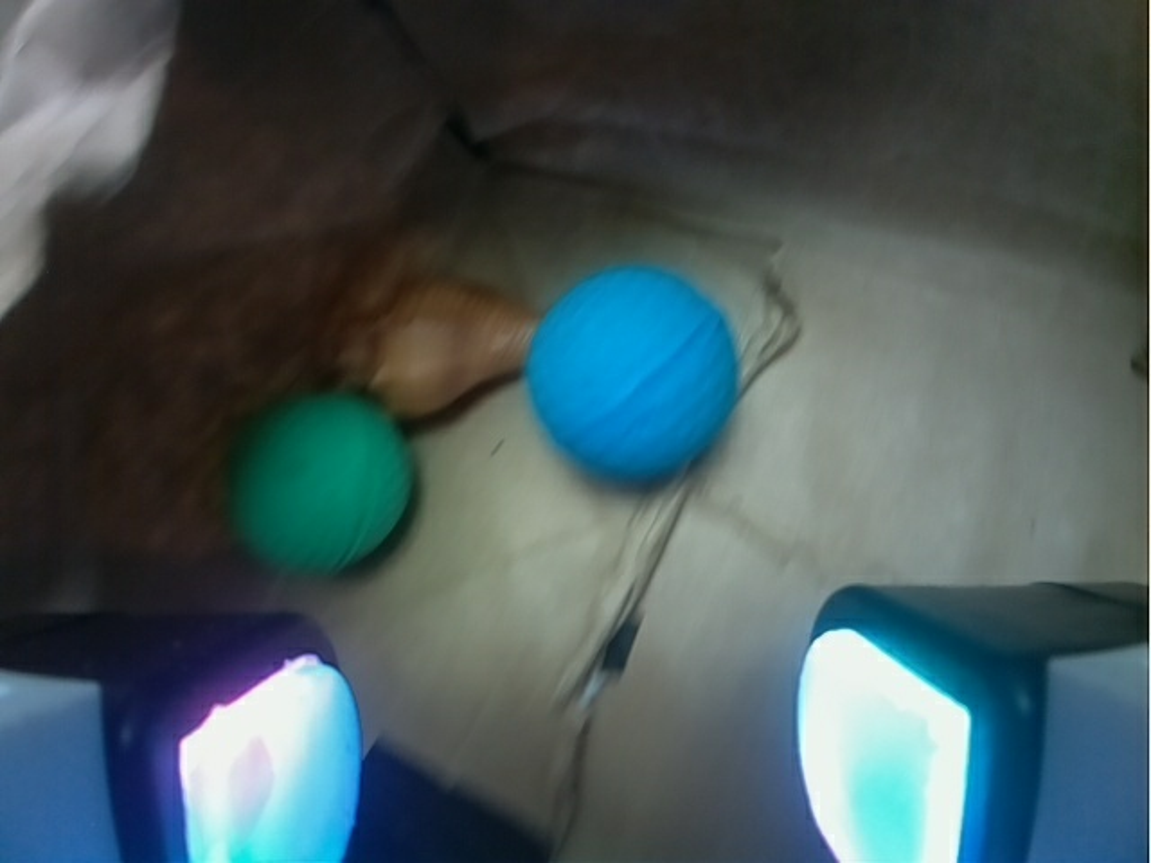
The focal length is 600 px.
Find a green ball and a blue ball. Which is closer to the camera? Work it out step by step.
Green ball: pixel (322, 480), depth ~ 12.4 cm
Blue ball: pixel (632, 374), depth ~ 10.3 cm
Comparison: 10.3 < 12.4
Closer to the camera: blue ball
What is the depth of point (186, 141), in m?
0.102
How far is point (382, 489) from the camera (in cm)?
13.1
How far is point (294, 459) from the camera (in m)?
0.124
